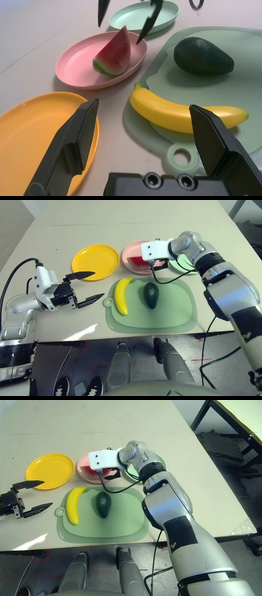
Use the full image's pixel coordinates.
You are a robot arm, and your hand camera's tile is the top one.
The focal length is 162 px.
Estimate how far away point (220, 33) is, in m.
0.331
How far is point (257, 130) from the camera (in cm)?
17.8
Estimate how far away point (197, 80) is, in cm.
25.2
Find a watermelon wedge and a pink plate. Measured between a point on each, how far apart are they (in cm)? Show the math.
Watermelon wedge: at (115, 53), depth ≈ 25.5 cm
Pink plate: at (77, 67), depth ≈ 33.2 cm
Offset in the image plane ≈ 8.5 cm
Depth offset = 33.2 - 25.5 = 7.7 cm
Distance = sqrt(offset in the image plane^2 + depth offset^2) = sqrt(8.5^2 + 7.7^2) = 11.5 cm
